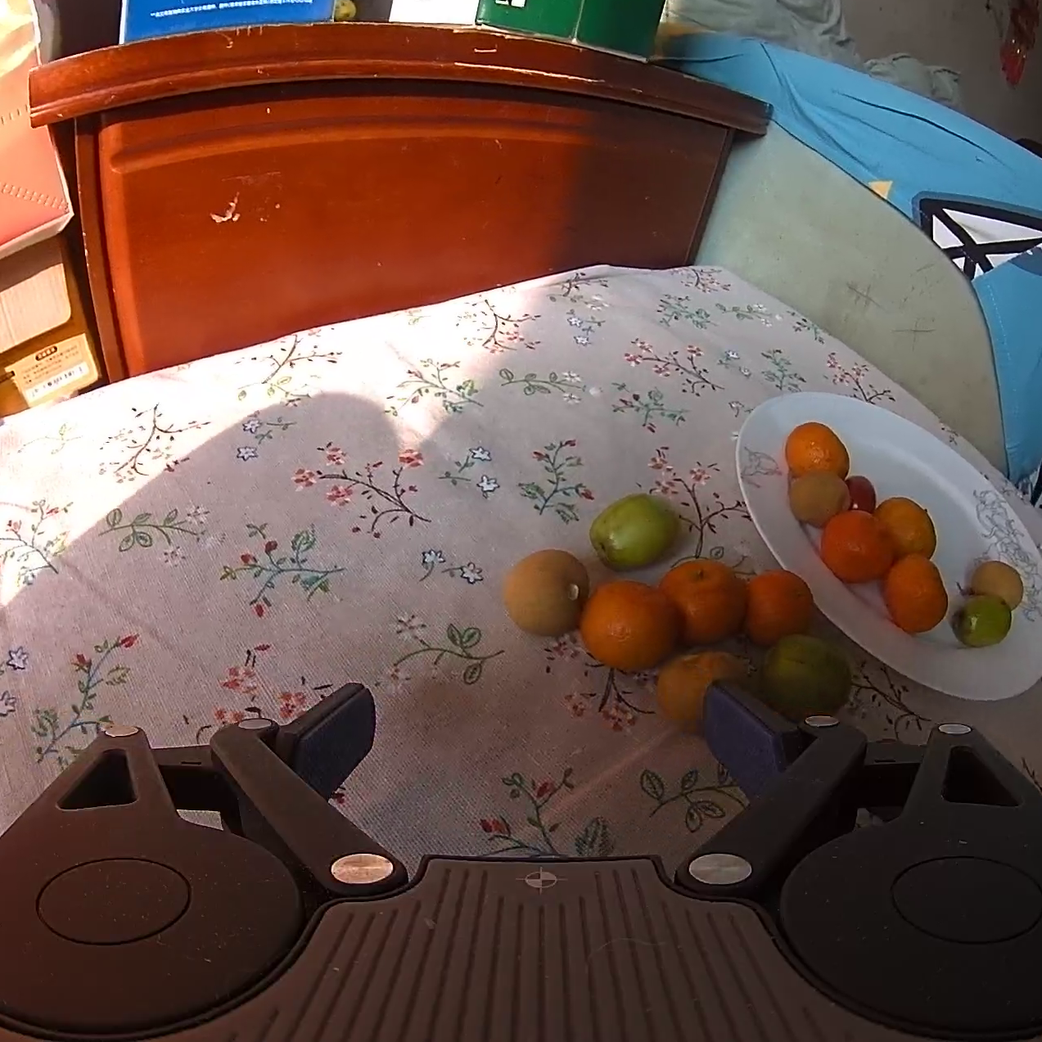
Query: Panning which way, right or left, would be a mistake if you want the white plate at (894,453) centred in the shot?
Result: left
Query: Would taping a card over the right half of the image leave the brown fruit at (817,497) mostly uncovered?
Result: no
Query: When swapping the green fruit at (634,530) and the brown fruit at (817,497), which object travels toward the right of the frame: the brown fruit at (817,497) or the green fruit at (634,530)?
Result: the green fruit
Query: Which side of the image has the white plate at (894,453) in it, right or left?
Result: right
